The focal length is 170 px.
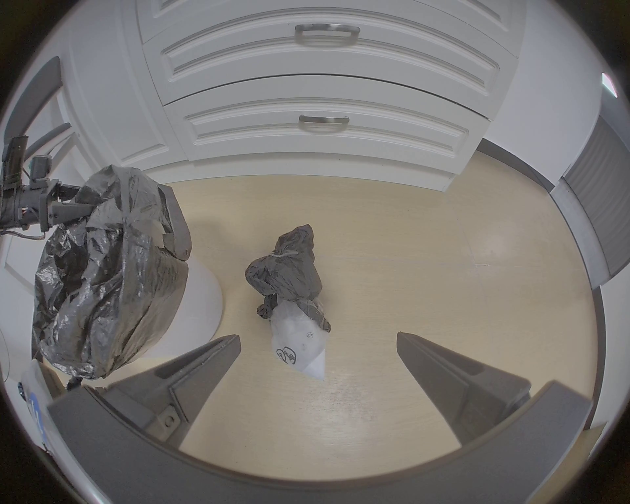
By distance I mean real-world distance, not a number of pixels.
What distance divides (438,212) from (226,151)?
60.8 cm

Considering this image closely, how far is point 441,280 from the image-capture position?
31.3 centimetres

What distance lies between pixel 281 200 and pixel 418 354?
41.6cm

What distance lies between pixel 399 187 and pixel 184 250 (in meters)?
0.523

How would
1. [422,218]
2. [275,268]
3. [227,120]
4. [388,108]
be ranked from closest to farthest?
[275,268] → [388,108] → [227,120] → [422,218]

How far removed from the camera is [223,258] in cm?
34.0

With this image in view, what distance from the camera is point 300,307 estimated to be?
8.82 inches

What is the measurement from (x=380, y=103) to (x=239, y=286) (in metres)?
0.468

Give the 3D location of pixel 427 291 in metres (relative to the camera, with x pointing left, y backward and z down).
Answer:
(-0.226, -0.301, 0.080)

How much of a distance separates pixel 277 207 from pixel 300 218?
71 millimetres

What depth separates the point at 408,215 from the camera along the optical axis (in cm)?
40.0

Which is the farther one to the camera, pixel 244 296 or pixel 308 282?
pixel 244 296

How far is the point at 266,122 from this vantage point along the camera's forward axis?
0.324m

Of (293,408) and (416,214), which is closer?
(293,408)

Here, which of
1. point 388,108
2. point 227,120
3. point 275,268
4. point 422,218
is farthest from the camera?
point 422,218

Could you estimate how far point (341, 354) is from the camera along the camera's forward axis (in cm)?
25.1

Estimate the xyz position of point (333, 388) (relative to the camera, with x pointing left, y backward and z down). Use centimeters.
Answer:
(-3.0, -22.4, 21.4)

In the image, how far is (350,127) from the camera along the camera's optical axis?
32.5cm

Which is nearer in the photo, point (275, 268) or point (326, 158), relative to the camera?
point (275, 268)

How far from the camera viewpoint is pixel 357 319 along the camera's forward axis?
0.279 meters

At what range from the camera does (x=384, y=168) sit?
1.361 feet

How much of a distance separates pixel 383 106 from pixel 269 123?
253 millimetres

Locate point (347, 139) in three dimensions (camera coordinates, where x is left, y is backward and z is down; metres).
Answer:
(-0.077, -0.350, -0.264)
